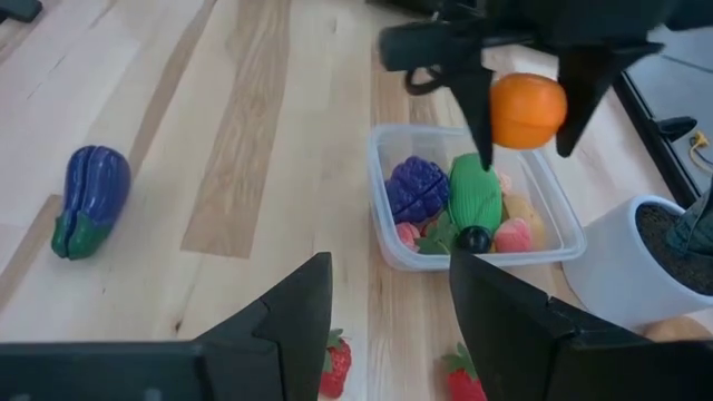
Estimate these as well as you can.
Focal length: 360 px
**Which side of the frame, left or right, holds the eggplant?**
Left

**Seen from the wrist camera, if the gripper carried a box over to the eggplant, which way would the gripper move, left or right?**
Left

